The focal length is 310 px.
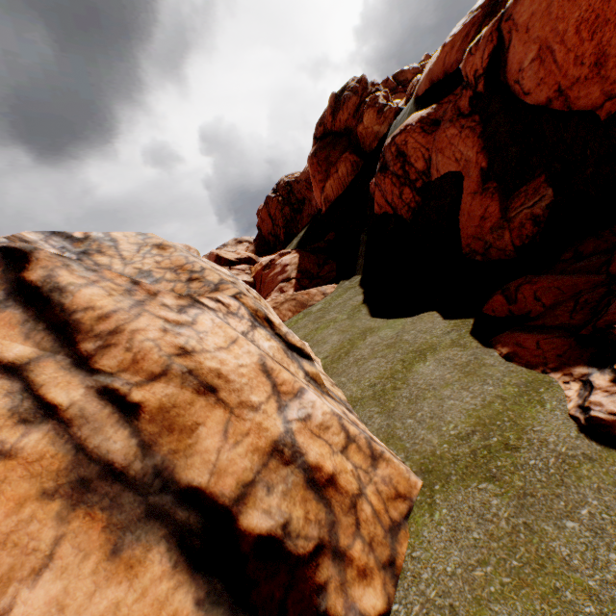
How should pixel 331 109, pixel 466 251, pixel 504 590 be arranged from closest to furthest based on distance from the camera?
pixel 504 590
pixel 466 251
pixel 331 109

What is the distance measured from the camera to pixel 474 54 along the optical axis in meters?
12.6

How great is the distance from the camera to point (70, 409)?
3627 mm

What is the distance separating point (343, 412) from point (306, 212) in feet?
151

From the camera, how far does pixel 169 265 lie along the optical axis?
791 cm

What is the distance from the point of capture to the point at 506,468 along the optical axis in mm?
5066

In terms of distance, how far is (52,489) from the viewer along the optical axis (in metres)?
3.15

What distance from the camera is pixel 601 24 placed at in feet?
27.9

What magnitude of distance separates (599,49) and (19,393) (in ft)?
49.6

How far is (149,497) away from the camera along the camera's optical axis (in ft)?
11.5

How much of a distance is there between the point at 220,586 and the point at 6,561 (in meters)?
2.00

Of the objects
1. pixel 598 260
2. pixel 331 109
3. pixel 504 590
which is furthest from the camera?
pixel 331 109

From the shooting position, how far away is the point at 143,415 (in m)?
3.96

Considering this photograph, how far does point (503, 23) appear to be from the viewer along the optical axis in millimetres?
11117

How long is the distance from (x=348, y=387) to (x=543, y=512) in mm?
5256

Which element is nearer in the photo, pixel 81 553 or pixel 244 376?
pixel 81 553

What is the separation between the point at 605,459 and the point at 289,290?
19779mm

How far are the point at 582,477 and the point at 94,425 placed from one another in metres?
6.67

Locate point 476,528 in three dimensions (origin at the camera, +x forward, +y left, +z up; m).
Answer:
(4.49, -2.46, -3.22)

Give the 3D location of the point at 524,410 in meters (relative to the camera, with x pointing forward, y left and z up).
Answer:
(5.90, -4.14, -1.96)

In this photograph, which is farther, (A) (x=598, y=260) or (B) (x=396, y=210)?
(B) (x=396, y=210)

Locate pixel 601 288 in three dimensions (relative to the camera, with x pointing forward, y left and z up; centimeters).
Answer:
(716, -681, 46)

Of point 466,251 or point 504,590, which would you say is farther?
point 466,251
